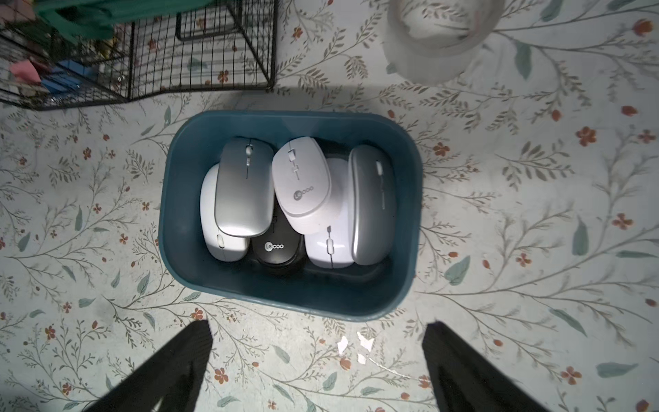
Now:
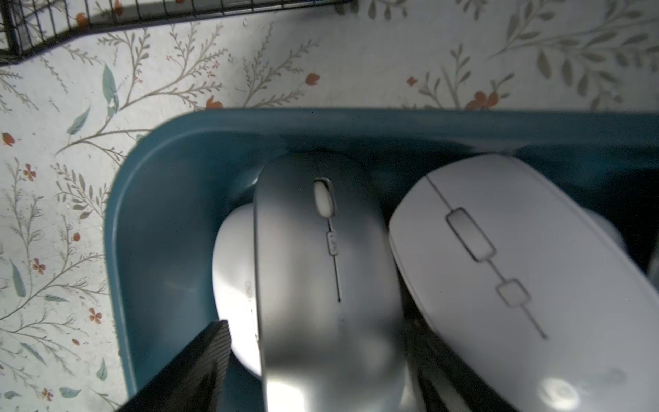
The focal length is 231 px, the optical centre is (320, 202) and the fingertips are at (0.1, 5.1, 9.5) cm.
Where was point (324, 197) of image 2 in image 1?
[249, 150]
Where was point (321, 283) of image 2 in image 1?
[241, 173]
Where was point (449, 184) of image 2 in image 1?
[292, 144]
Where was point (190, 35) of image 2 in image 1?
[208, 96]
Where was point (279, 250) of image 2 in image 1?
[228, 164]
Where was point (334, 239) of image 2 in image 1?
[249, 161]
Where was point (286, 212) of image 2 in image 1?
[233, 153]
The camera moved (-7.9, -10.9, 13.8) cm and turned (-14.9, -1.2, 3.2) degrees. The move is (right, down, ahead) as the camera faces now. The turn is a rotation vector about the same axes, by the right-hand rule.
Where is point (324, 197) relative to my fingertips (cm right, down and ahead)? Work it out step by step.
In image 1: (249, 150)
Lens distortion: small, but non-square pixels can throw off triangulation
Estimated depth ≈ 9.3 cm
Right of the camera = (x - centre x) * depth / focal length = (324 - 320) * 9.3 / 231 = 0.2 cm
Down from the camera = (y - centre y) * depth / focal length = (197 - 202) * 9.3 / 231 = -0.2 cm
Offset = (right, down, depth) - fingertips = (0.2, -0.2, 9.3) - (0.1, 5.1, 9.5) = (0.1, -5.3, -0.2) cm
Between the fingers? no
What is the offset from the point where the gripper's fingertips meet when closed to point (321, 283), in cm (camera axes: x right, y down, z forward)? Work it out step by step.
In image 1: (241, 173)
Lens distortion: small, but non-square pixels can throw off triangulation
Estimated depth ≈ 8.3 cm
Right of the camera ≈ 0.0 cm
Down from the camera ≈ 2.7 cm
Offset = (right, down, depth) - fingertips = (0.0, 2.7, 8.3) - (0.1, 5.1, 9.5) = (-0.1, -2.4, -1.2) cm
Between the fingers? no
